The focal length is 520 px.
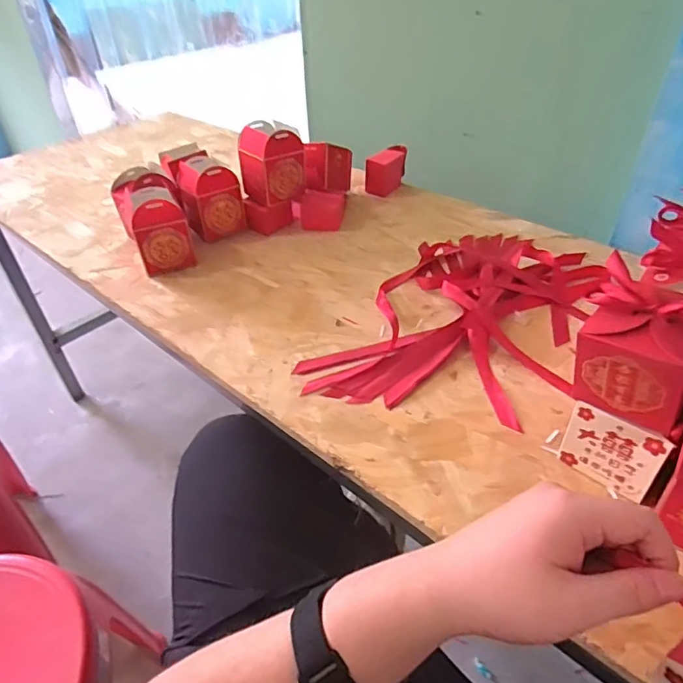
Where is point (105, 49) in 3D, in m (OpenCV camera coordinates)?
(-0.848, -1.050, 1.870)

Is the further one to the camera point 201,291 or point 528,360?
point 201,291

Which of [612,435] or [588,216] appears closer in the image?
[612,435]

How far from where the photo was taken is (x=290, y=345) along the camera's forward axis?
0.666 meters

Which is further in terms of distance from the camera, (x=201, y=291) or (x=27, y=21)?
(x=27, y=21)

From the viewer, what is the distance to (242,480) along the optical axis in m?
0.602

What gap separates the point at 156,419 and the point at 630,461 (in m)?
1.194

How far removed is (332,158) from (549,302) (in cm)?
45.7

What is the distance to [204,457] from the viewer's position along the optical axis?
61.0 centimetres

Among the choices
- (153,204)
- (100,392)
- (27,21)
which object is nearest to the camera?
(153,204)

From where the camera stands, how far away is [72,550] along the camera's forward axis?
1.213 meters

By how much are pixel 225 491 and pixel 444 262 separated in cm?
46.3

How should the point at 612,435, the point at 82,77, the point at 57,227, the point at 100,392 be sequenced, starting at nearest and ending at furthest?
the point at 612,435
the point at 57,227
the point at 100,392
the point at 82,77

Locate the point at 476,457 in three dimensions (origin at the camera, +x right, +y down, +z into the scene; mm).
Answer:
(136, 117, 525)

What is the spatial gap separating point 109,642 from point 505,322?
0.683 meters

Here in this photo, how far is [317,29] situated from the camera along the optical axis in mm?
1253

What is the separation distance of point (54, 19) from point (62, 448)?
1.795 meters

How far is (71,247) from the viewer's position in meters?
0.874

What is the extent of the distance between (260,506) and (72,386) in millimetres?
1188

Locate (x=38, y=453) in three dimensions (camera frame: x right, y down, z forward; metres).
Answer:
(-0.842, 0.312, 1.442)

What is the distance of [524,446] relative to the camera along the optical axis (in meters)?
0.531

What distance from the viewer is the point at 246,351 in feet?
2.169

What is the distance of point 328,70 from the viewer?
1303 millimetres
